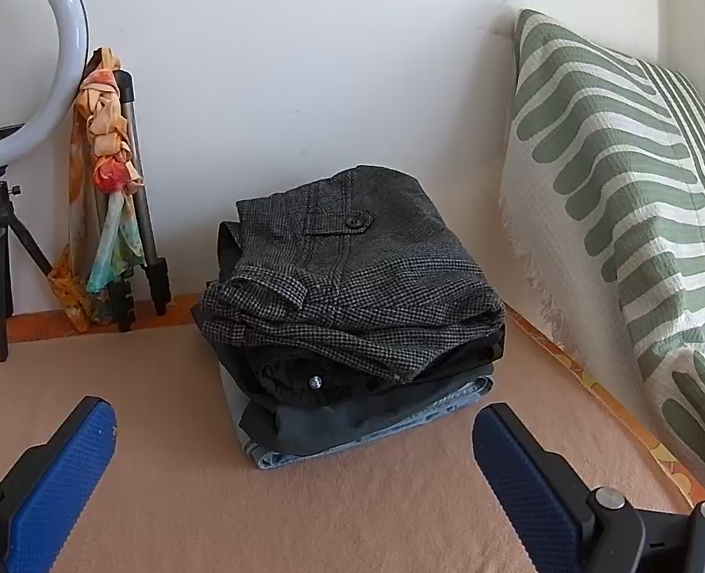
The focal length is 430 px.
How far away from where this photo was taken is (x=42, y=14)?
1.038 feet

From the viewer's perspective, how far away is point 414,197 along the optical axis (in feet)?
1.331

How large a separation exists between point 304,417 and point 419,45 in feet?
1.572

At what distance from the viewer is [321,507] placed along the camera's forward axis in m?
0.292

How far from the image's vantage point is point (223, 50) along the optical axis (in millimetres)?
433

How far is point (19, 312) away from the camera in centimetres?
46.2

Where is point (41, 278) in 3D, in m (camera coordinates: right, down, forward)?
(-0.398, -0.010, 0.457)

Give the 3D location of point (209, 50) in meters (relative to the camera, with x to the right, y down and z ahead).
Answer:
(-0.156, -0.272, 0.426)

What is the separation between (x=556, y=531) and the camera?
0.068 m

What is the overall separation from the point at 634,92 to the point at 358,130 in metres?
0.445

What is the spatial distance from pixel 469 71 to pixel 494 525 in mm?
557

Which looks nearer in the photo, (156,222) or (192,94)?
(192,94)

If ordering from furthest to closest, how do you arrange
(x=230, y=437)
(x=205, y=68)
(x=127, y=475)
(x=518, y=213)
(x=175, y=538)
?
(x=518, y=213) > (x=205, y=68) > (x=230, y=437) > (x=127, y=475) > (x=175, y=538)

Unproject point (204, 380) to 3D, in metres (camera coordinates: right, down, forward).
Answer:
(-0.143, 0.093, 0.403)

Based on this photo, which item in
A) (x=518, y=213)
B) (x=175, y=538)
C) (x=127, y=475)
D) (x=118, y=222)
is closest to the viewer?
(x=175, y=538)

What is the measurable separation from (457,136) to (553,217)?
18.3 cm

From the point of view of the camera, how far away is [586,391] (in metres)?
0.421

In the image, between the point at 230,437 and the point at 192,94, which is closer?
the point at 230,437

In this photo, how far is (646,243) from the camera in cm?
42.2

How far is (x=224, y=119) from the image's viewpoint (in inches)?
18.63

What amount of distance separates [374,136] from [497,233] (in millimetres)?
289

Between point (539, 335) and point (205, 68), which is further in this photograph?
point (539, 335)

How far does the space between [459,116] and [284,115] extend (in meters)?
0.255
